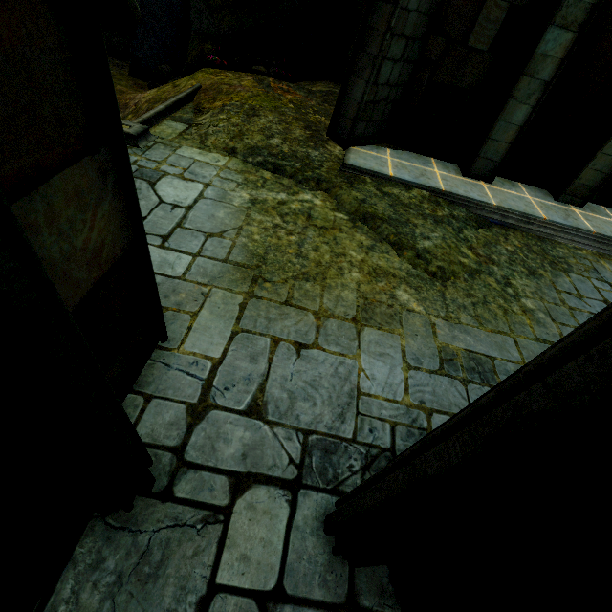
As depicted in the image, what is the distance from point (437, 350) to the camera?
12.1 ft

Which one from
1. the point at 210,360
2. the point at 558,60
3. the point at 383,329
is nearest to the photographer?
the point at 210,360

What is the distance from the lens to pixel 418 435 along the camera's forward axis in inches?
115

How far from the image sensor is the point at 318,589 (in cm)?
205

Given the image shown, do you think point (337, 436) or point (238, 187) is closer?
point (337, 436)

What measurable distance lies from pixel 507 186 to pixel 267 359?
23.9ft

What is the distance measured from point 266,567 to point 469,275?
182 inches

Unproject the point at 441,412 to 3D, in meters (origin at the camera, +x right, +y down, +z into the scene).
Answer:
(1.39, 1.10, 3.15)

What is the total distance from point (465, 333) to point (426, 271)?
3.82ft

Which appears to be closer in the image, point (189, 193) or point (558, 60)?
point (189, 193)

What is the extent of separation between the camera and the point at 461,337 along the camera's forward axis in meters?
3.95

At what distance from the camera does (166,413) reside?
2594 mm

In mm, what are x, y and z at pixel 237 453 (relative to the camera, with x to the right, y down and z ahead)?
(-560, 1211, 2508)

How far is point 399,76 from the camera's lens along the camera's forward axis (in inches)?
245

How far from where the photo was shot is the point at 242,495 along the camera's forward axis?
2.32 meters

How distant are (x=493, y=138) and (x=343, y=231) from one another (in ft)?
14.3

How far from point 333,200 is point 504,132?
408cm

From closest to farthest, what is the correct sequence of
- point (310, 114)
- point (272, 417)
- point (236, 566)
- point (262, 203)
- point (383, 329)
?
point (236, 566) → point (272, 417) → point (383, 329) → point (262, 203) → point (310, 114)

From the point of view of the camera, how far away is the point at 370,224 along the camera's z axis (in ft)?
17.2

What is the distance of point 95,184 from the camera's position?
64.2 inches

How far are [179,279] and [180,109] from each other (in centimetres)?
552

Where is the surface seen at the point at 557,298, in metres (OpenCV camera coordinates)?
(4.09, -0.12, 4.98)
